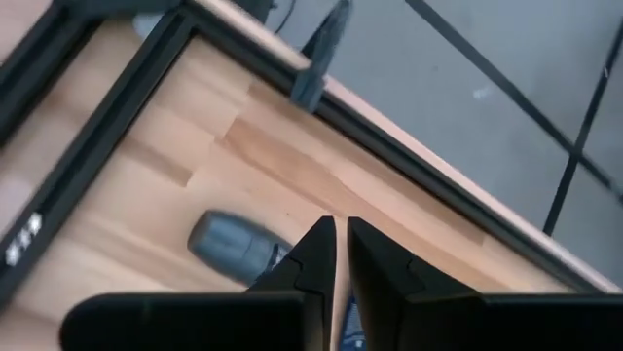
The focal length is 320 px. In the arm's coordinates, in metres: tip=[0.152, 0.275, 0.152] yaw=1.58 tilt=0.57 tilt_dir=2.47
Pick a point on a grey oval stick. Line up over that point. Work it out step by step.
Grey oval stick: pixel (234, 247)
Where the gripper would land: (253, 218)
Offset right in the image ~ -0.020 m
Offset up in the image ~ -0.018 m
Image right, in the arm's axes = (cos(yaw), sin(yaw)) = (cos(1.58), sin(1.58)) = (-0.009, 1.000)
Image up, in the arm's axes = (-sin(yaw), cos(yaw)) = (-1.000, -0.009)
Move = offset right * image right + offset up * image up = -0.020 * (-0.009, 1.000) + (-0.018) * (-1.000, -0.009) = (0.018, -0.020) m
New position = tip + move = (0.152, 0.275) + (0.018, -0.020) = (0.170, 0.255) m
Length of the move = sqrt(0.018**2 + (-0.020)**2) = 0.027 m
Already lined up (within 0.02 m)? 0.027 >= 0.02, so no
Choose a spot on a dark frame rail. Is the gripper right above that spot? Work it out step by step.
Dark frame rail: pixel (89, 146)
Where the gripper would land: (253, 218)
Offset right in the image ~ -0.113 m
Offset up in the image ~ 0.049 m
Image right, in the arm's axes = (cos(yaw), sin(yaw)) = (cos(1.58), sin(1.58)) = (-0.009, 1.000)
Image up, in the arm's axes = (-sin(yaw), cos(yaw)) = (-1.000, -0.009)
Move = offset right * image right + offset up * image up = -0.113 * (-0.009, 1.000) + 0.049 * (-1.000, -0.009) = (-0.048, -0.113) m
New position = tip + move = (0.152, 0.275) + (-0.048, -0.113) = (0.104, 0.162) m
Length of the move = sqrt((-0.048)**2 + (-0.113)**2) = 0.123 m
Lined up (within 0.02 m)? 0.123 >= 0.02, so no
